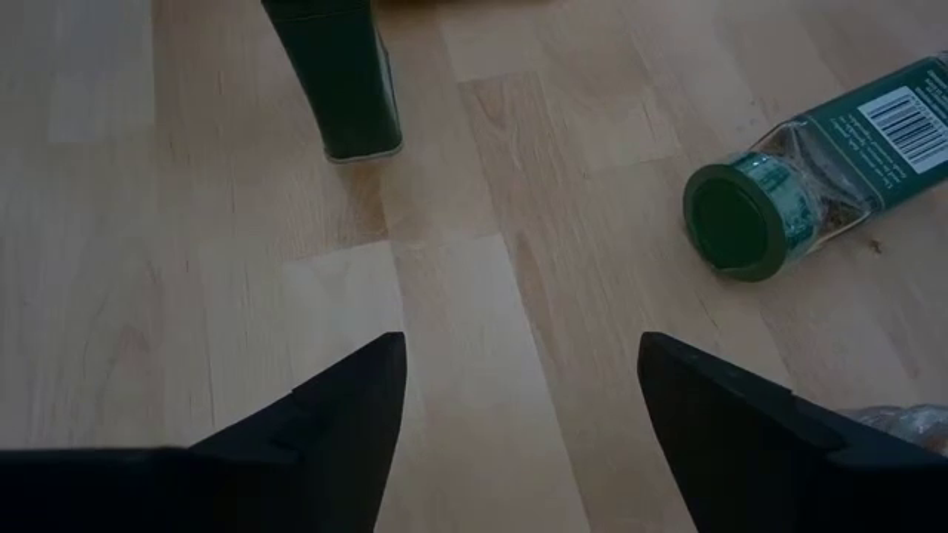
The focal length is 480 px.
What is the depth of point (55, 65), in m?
0.210
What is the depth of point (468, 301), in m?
0.179
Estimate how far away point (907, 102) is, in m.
0.166
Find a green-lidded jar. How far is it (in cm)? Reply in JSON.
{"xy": [853, 156], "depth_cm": 15.7}
